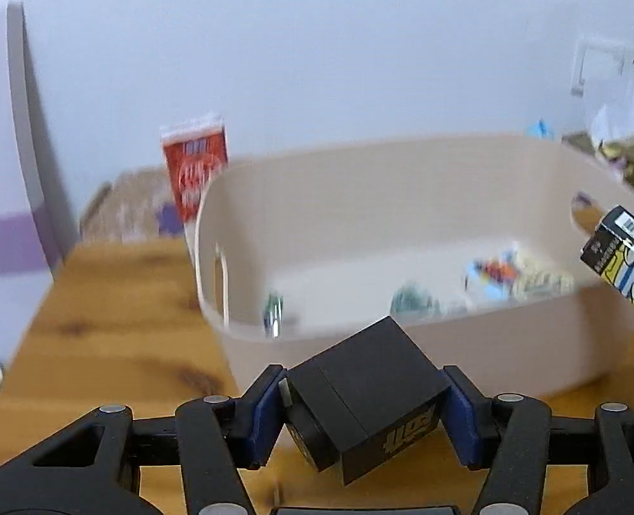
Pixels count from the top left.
Question: Tell me how far into the scene point (297, 180) sits, measured from the camera.
A) 37.4 cm B) 18.4 cm
Answer: A

Question: camera to point (541, 446) distance pls
A) 3.6 cm B) 34.2 cm C) 16.1 cm D) 7.6 cm
Answer: D

Question: What's the depth of point (43, 330) in this frame?
A) 23.3 cm B) 39.3 cm
Answer: B

Question: Where along the depth axis is point (484, 126), counting from the camera?
A) 64.0 cm B) 179.1 cm C) 107.1 cm D) 38.3 cm
Answer: A

Question: If I'm looking through this camera, how far away is point (484, 460)?
A) 9.8 cm B) 17.9 cm
Answer: A

